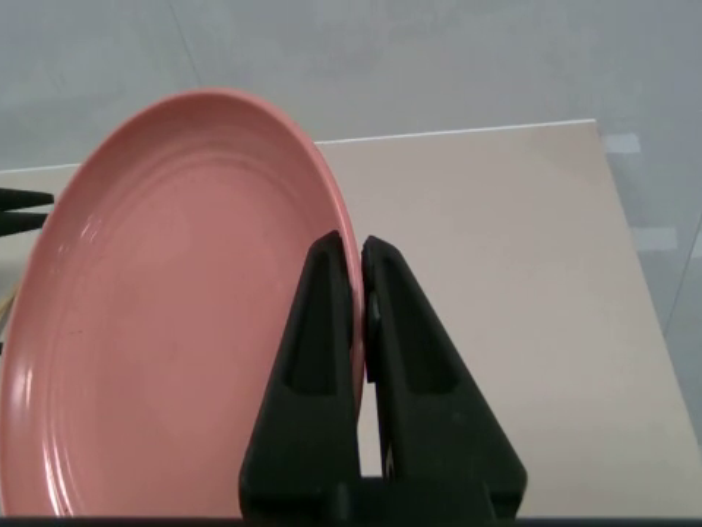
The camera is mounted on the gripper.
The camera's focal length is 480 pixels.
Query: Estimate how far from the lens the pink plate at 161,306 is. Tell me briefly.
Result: 16.3 centimeters or so.
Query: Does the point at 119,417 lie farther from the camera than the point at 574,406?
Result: nope
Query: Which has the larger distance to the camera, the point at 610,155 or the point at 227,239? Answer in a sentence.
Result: I'd go with the point at 610,155.
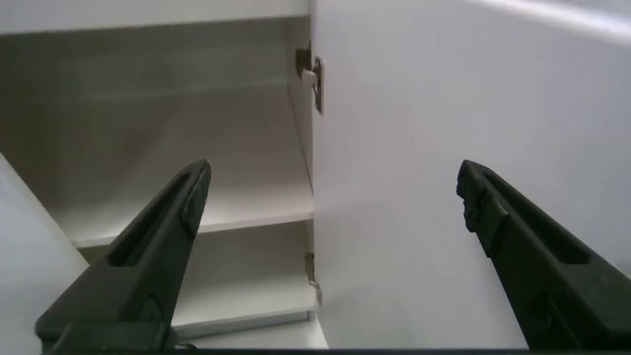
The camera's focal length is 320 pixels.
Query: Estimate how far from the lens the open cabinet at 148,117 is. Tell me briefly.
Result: 69.7 centimeters or so.
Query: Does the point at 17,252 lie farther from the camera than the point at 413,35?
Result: yep
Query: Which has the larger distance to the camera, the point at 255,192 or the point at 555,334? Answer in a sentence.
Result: I'd go with the point at 255,192.
